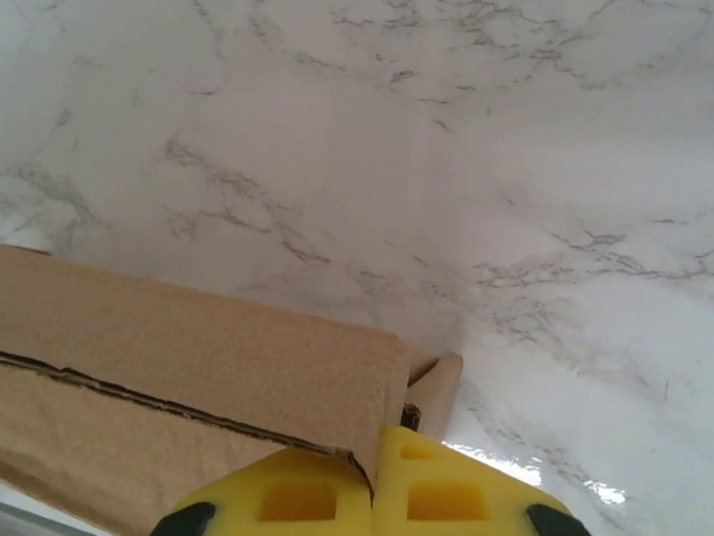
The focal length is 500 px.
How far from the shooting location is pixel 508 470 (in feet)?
0.846

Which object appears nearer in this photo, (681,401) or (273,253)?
(681,401)

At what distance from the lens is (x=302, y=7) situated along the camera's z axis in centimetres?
27.3

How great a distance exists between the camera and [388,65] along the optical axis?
26.1 cm

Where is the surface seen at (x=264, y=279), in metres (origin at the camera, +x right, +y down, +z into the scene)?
(-0.054, 0.007, 0.292)

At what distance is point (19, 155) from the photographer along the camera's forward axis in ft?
1.114

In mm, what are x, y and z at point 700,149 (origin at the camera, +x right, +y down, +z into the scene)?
(157, -54, 222)

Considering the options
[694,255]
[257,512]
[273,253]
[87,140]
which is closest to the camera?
[257,512]

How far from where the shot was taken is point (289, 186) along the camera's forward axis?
0.927 ft

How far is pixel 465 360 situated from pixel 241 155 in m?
0.170

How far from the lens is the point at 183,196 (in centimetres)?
30.4

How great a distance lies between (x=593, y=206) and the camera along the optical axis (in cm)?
23.7

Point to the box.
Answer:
[192,357]

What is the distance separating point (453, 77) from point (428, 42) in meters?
0.023

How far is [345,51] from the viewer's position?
10.53 inches

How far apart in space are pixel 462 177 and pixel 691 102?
10.8 centimetres

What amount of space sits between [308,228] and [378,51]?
102mm

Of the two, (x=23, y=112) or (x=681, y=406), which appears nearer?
(x=681, y=406)
